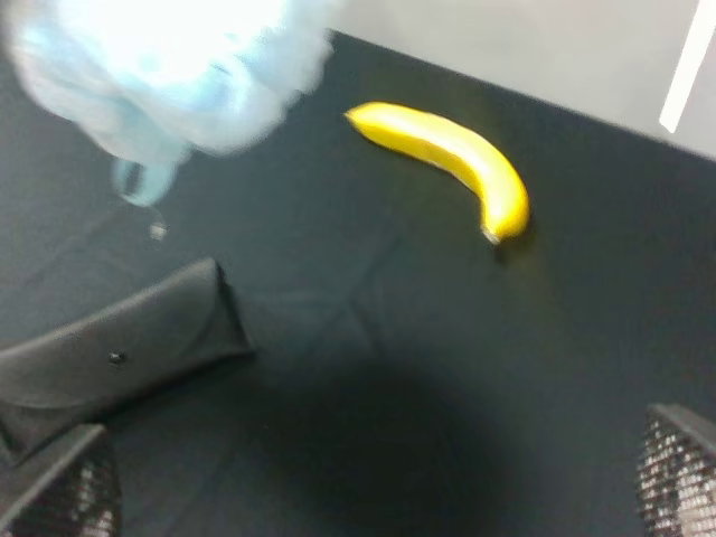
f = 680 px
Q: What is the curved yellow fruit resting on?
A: A black surface
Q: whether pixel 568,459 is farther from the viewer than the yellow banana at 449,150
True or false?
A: false
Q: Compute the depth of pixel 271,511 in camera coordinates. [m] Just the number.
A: 0.378
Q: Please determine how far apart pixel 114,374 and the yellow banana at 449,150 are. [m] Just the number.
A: 0.274
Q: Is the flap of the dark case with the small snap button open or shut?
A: Shut
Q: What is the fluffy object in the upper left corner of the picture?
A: It is a pale blue and white mesh bath pouf with a loop.
